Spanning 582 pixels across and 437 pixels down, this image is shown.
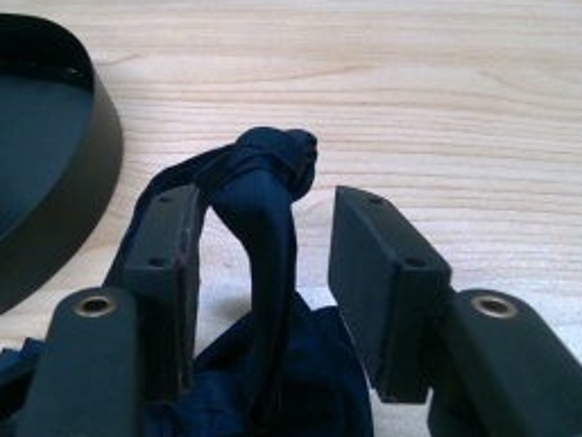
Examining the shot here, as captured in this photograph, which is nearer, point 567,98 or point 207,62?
point 567,98

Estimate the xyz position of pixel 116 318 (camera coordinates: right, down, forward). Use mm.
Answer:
(-24, 14, 65)

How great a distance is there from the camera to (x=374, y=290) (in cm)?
8.4

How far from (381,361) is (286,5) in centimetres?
21.2

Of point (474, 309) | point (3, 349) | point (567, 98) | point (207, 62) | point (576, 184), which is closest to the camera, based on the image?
point (474, 309)

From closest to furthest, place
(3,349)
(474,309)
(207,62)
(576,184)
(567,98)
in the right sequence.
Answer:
(474,309) → (3,349) → (576,184) → (567,98) → (207,62)

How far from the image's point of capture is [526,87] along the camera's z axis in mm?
202

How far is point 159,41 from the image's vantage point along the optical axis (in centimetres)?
24.3

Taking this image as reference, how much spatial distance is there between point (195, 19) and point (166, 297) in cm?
21.5

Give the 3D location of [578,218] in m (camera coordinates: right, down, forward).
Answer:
(0.090, 0.000, 0.169)

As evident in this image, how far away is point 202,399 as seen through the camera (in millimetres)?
121

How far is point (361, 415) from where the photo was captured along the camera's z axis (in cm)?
13.2

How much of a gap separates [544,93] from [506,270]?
8.0 cm

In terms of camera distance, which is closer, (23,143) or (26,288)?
(26,288)

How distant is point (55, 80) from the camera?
0.229 m

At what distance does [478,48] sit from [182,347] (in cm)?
19.3

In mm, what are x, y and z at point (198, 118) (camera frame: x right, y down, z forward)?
(-40, -43, 209)

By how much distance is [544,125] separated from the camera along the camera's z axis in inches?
7.50

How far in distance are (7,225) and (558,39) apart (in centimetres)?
23.6

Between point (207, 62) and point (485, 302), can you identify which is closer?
point (485, 302)

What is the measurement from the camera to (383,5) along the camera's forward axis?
240 millimetres

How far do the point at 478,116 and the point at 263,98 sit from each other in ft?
0.278

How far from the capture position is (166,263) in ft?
0.239
